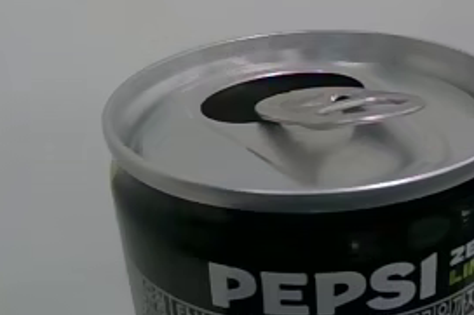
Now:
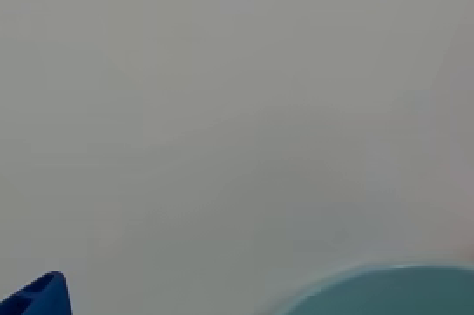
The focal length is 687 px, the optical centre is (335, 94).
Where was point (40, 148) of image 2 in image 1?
out of view
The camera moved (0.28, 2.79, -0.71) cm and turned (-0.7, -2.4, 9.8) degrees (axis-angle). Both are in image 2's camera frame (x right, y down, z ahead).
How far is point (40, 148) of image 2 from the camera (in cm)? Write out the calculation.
Match in image 1: out of view, so can't triangulate
Estimated depth ≈ 25.4 cm
